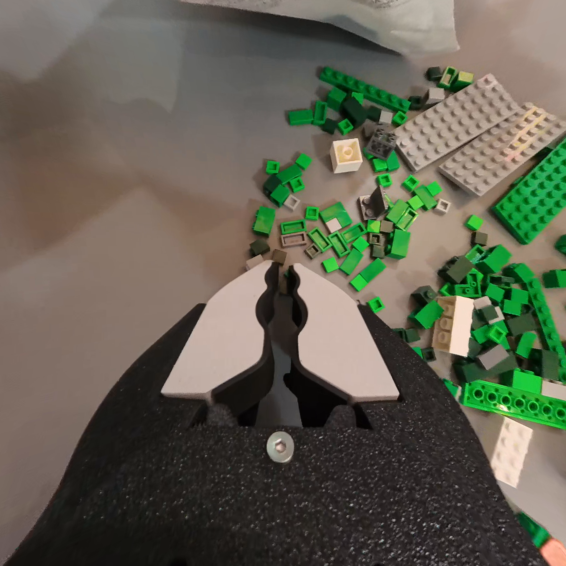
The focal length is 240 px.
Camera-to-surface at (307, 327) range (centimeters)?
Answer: 8.4 centimeters.
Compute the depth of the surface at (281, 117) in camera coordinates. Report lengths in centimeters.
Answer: 16.2 centimeters.
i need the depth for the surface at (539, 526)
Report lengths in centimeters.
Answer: 12.4 centimeters.
